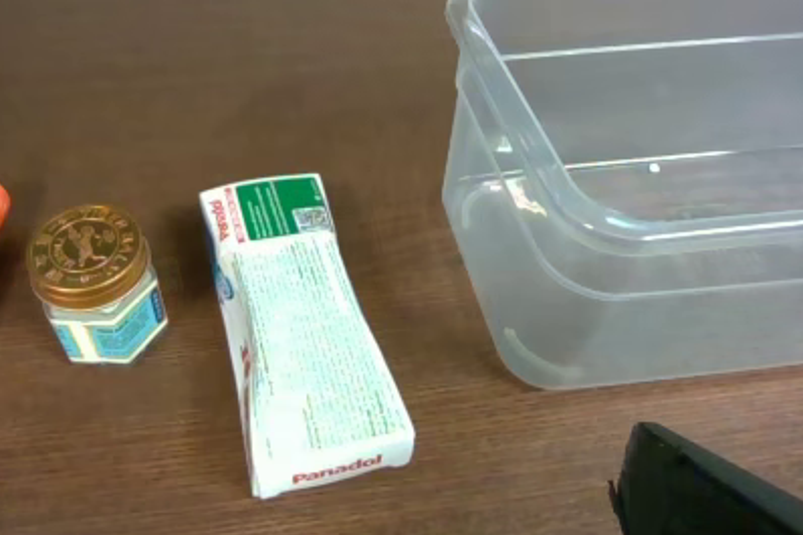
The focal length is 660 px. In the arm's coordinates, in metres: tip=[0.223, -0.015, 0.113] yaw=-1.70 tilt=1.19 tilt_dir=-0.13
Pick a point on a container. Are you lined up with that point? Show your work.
Container: at (699, 188)
Where the gripper would land if it went straight down: below the picture
Offset right in the picture ≈ 0.189 m
Offset up in the picture ≈ 0.187 m
Picture right, in the arm's axes = (cos(yaw), sin(yaw)) = (cos(-1.70), sin(-1.70)) = (-0.129, -0.992)
Picture up, in the arm's axes = (-sin(yaw), cos(yaw)) = (0.992, -0.129)
Move = offset right * picture right + offset up * picture up = 0.189 * (-0.129, -0.992) + 0.187 * (0.992, -0.129) = (0.161, -0.212) m
Goal = tip + move = (0.223, -0.015) + (0.161, -0.212) = (0.384, -0.227) m
Length of the move = sqrt(0.161^2 + (-0.212)^2) = 0.266 m
Lined up (within 0.02 m)? 0.266 >= 0.02, so no
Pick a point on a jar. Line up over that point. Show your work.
Jar: at (93, 279)
Where the gripper would land if it went straight down: below the picture
Offset right in the picture ≈ -0.069 m
Offset up in the picture ≈ 0.094 m
Picture right, in the arm's axes = (cos(yaw), sin(yaw)) = (cos(-1.70), sin(-1.70)) = (-0.129, -0.992)
Picture up, in the arm's axes = (-sin(yaw), cos(yaw)) = (0.992, -0.129)
Move = offset right * picture right + offset up * picture up = -0.069 * (-0.129, -0.992) + 0.094 * (0.992, -0.129) = (0.102, 0.056) m
Goal = tip + move = (0.223, -0.015) + (0.102, 0.056) = (0.325, 0.041) m
Length of the move = sqrt(0.102^2 + 0.056^2) = 0.116 m
Lined up to begin with (within 0.02 m)? 0.116 >= 0.02, so no
